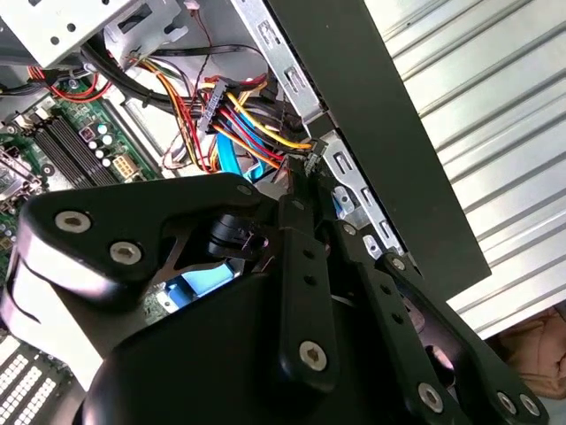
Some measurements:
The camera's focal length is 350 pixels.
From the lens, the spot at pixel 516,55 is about thirty-three centimetres away.
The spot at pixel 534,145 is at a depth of thirty-six centimetres.
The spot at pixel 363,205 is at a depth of nineteen centimetres.
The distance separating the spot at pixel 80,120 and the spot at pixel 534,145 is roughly forty-five centimetres.
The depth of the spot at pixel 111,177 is thirty-three centimetres.
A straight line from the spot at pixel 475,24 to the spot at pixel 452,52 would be three centimetres long.
